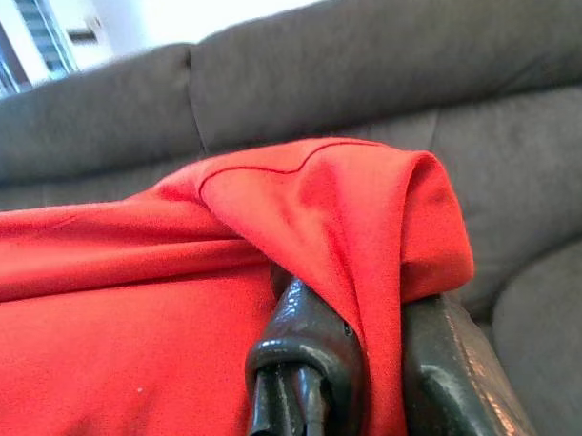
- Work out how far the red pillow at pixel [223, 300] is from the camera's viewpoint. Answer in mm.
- 97 mm.
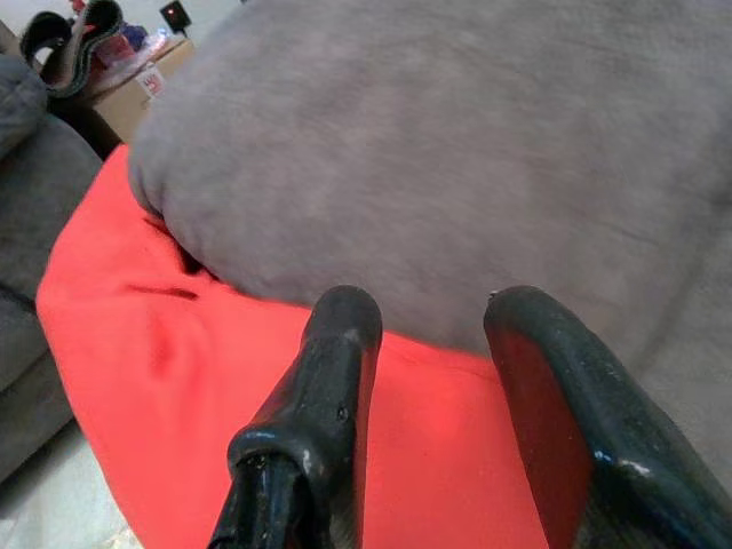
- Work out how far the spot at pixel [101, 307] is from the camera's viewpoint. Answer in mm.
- 211 mm.
